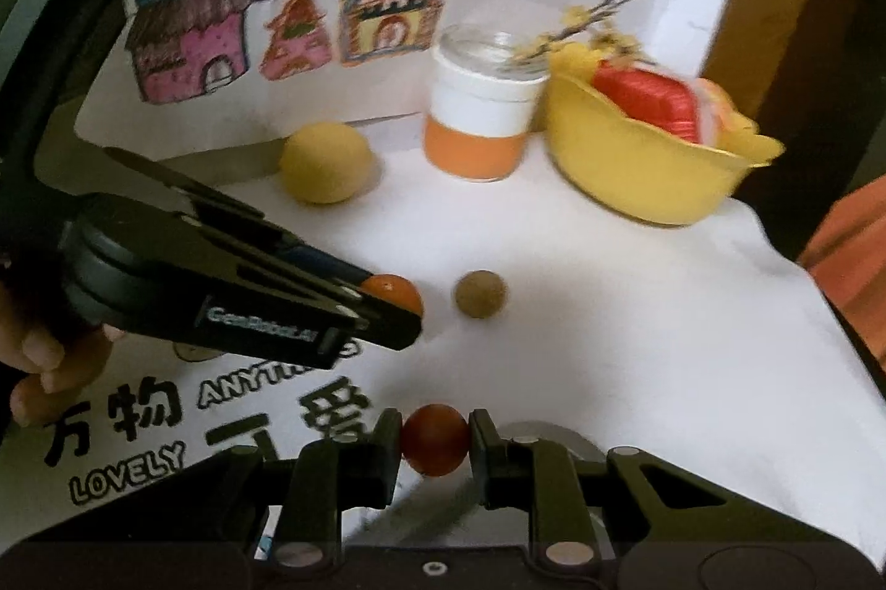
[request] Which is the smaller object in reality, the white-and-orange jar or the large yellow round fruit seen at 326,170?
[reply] the large yellow round fruit
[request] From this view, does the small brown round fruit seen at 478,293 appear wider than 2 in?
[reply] nope
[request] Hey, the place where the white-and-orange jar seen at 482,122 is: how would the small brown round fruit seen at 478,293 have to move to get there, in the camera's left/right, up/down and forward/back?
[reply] 0.4 in to the right, 4.9 in up, 2.3 in forward
